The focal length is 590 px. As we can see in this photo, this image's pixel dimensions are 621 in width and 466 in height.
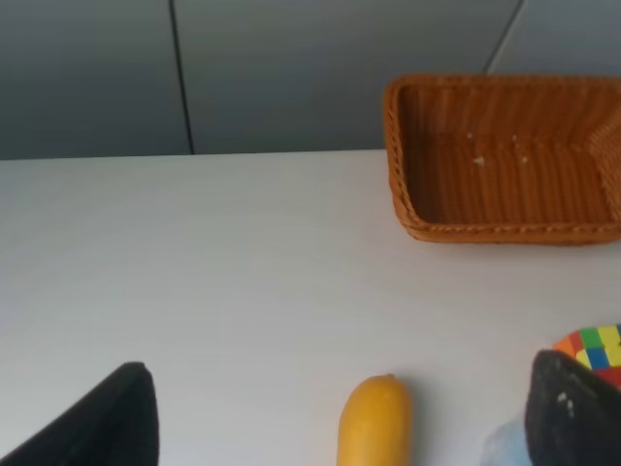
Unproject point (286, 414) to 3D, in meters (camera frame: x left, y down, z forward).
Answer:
(0.024, 0.144, 0.479)

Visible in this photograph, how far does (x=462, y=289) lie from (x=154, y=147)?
41.7 centimetres

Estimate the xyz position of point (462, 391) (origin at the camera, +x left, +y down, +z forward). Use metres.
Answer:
(-0.127, 0.134, 0.512)

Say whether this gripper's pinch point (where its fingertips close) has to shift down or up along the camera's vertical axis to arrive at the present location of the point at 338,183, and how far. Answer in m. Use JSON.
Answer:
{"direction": "up", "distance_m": 0.084}

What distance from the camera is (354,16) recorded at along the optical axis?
571mm

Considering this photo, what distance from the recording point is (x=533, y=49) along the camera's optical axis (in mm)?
631

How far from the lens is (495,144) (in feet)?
2.113

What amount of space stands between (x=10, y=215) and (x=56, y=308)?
0.106 metres

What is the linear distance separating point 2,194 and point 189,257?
18.5cm

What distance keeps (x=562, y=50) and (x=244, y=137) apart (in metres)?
0.374

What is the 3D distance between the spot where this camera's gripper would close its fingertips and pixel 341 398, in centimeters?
38.4

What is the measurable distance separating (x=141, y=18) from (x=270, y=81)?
0.148 m

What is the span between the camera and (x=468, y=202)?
609mm

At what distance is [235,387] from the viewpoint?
0.485 metres

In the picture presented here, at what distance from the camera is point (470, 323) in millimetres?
543

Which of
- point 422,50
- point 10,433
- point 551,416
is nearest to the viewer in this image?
point 551,416

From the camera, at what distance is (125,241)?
54.1 centimetres

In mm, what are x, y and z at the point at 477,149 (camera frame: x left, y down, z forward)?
(-175, -94, 640)

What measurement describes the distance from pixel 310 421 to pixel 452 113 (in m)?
0.342

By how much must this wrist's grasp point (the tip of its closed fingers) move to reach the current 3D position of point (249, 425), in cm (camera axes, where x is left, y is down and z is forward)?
(5.6, 12.0, 34.8)

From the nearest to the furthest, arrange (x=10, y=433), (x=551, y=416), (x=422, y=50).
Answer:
(x=551, y=416), (x=10, y=433), (x=422, y=50)

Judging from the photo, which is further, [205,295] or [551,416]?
[205,295]

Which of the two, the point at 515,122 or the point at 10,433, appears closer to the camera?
the point at 10,433

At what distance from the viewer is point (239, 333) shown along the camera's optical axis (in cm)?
50.9

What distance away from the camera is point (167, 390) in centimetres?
47.9

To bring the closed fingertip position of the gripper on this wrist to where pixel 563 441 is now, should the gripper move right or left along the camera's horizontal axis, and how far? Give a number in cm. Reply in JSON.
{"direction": "right", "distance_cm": 4.1}
